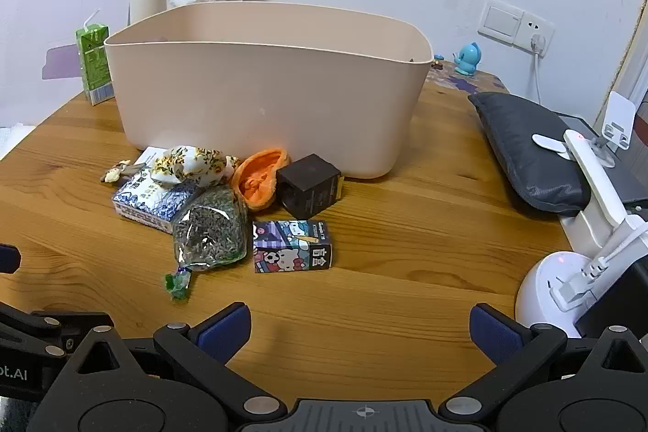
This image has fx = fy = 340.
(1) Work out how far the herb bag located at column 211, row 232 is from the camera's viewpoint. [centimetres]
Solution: 20.7 cm.
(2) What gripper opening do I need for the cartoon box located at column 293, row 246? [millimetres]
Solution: 34 mm.
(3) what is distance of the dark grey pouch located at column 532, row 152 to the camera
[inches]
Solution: 12.7 in.
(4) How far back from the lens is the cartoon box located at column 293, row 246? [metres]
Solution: 0.213 m.
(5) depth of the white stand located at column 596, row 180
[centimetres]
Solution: 27.2 cm.
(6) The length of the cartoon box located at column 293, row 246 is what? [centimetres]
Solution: 5.1 cm.
